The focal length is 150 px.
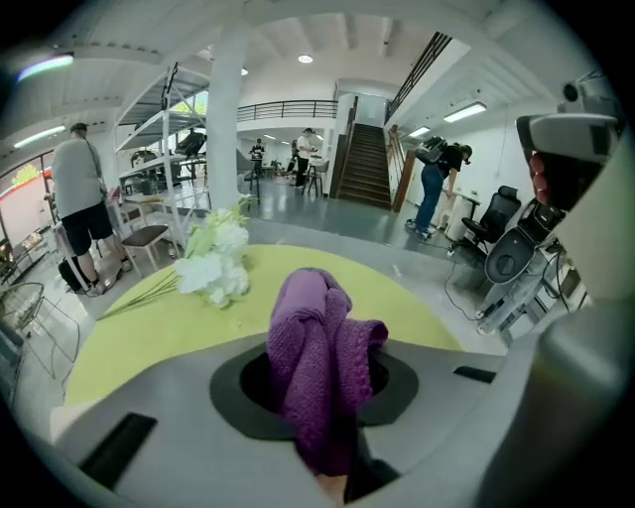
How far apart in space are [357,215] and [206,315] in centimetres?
232.1

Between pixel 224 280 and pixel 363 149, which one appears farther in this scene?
pixel 363 149

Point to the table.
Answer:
[150, 328]

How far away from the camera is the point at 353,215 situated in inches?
86.93

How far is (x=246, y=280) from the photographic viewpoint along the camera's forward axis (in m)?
0.21

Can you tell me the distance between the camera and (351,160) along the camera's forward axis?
3.63m

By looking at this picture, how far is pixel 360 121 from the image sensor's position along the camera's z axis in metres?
4.87

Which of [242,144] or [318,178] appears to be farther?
[242,144]

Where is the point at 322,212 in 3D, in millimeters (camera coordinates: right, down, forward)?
(137, -606, 2145)

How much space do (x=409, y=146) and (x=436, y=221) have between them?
4106mm

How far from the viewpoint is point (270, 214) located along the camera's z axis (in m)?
1.83

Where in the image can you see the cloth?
[322, 368]

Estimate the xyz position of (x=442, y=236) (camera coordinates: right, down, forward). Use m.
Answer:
(2.062, -0.279, 1.961)

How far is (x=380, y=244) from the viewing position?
1.48m

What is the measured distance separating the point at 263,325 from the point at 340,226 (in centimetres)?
168.4

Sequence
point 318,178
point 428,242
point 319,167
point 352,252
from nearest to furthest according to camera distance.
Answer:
point 352,252, point 428,242, point 319,167, point 318,178

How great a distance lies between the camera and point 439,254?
1449 millimetres

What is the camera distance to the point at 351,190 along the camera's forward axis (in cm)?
312.5

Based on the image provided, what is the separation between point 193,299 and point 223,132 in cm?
171.1
